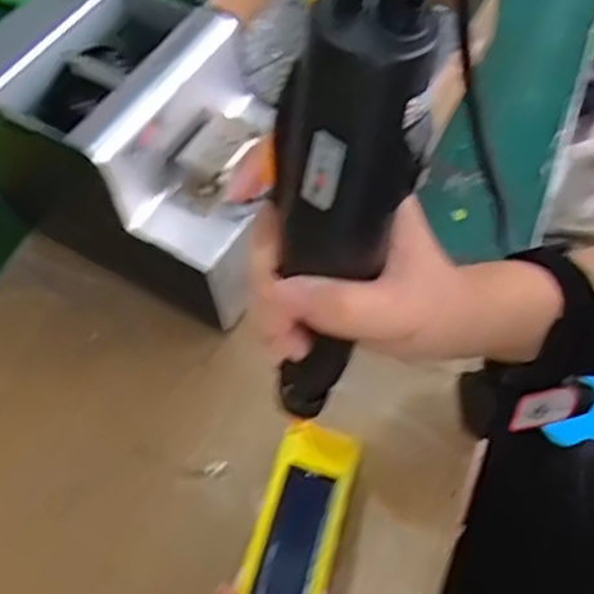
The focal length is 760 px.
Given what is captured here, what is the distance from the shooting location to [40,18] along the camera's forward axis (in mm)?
453

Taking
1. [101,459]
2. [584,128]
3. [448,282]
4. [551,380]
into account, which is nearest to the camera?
[448,282]

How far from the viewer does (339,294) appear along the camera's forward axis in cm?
27.3

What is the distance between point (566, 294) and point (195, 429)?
0.25 m

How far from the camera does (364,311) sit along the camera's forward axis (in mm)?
274

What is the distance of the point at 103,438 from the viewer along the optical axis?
1.647 ft

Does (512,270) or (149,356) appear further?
(149,356)

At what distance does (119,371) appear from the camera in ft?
1.64

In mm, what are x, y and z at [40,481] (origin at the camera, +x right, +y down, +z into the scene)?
(-166, 119, 503)

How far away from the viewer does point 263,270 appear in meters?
0.29

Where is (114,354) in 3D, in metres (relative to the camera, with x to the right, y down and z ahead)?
(-0.119, 0.037, 0.499)

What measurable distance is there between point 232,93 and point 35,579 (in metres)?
0.33

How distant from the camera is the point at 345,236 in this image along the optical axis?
0.28 meters

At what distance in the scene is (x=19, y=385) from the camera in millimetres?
506

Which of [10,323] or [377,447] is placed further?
[10,323]

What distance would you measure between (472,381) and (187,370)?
18.5 cm

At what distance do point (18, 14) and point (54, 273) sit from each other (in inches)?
6.45

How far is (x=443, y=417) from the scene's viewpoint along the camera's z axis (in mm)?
452

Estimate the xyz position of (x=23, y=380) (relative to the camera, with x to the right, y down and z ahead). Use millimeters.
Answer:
(-179, 54, 506)

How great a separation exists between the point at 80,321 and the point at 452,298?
28.1 centimetres

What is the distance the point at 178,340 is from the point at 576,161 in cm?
95.6

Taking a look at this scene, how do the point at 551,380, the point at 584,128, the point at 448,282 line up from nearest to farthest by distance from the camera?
the point at 448,282 < the point at 551,380 < the point at 584,128
